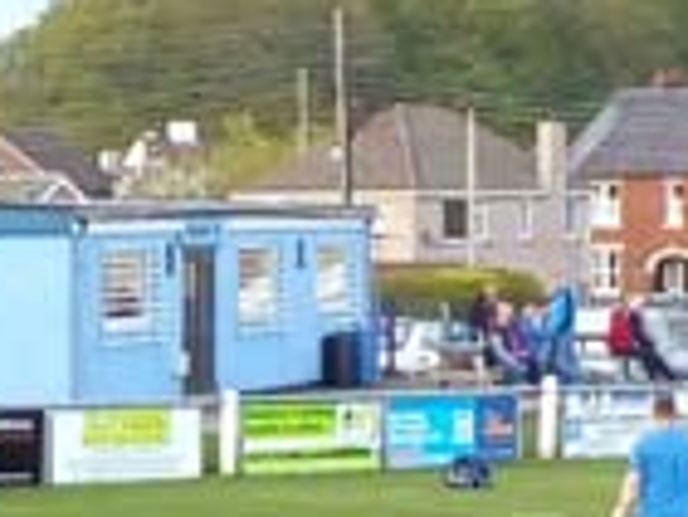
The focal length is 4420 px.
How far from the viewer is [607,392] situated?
43.5 meters

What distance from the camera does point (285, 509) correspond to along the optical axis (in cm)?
3424

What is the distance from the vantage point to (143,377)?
47.3 meters

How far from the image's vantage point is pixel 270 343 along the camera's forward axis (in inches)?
2006

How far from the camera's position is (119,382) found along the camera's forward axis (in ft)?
153

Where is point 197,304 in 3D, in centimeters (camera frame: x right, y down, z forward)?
(-162, 51, 4884)

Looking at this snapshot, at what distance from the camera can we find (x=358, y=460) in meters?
40.4

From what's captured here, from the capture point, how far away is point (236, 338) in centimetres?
4984

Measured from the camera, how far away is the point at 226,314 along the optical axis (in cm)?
4949

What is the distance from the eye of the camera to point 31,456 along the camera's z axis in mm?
37180
